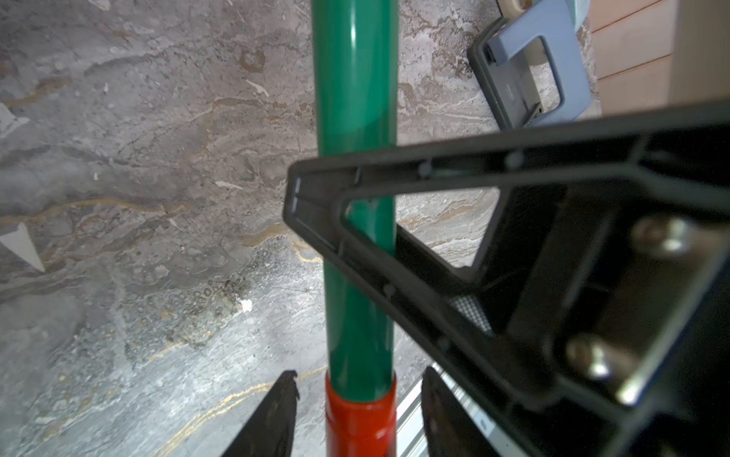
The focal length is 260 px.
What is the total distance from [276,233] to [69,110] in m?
0.101

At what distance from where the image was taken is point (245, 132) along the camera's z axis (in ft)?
0.471

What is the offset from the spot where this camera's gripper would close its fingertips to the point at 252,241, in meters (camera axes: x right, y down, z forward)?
(-0.062, -0.046, 0.055)

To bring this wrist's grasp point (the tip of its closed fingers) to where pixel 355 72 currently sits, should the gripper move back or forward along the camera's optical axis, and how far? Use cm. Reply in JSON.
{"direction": "back", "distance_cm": 2.1}

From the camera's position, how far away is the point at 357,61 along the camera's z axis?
0.241 feet

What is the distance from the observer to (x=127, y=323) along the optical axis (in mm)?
125

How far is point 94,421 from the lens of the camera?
122mm

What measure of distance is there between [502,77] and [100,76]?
279mm

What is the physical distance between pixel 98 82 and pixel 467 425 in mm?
187

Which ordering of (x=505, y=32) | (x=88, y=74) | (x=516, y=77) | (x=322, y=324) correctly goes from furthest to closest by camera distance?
(x=516, y=77) > (x=505, y=32) > (x=322, y=324) > (x=88, y=74)

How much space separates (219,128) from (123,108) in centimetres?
3.9

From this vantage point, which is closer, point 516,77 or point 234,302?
point 234,302

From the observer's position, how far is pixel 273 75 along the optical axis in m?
0.148

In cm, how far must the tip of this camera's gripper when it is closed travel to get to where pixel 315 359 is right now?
9.1

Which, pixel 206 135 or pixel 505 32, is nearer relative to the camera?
pixel 206 135

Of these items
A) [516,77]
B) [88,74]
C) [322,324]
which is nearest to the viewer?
[88,74]

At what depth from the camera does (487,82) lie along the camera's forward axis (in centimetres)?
22.6

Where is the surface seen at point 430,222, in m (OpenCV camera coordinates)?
(0.061, -0.009, 0.216)

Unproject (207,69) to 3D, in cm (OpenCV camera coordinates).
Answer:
(-7.8, -8.0, 13.3)

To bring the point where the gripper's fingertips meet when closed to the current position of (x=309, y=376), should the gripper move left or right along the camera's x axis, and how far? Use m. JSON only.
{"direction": "left", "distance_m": 0.033}

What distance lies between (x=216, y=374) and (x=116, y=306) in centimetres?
6.0

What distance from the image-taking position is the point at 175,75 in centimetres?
12.7

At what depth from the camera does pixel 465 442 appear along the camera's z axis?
61mm

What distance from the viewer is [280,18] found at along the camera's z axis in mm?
147

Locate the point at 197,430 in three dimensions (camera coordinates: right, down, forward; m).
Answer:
(-0.090, 0.104, 0.144)

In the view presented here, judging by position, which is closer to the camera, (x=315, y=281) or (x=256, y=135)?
(x=256, y=135)

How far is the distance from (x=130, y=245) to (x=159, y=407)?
81mm
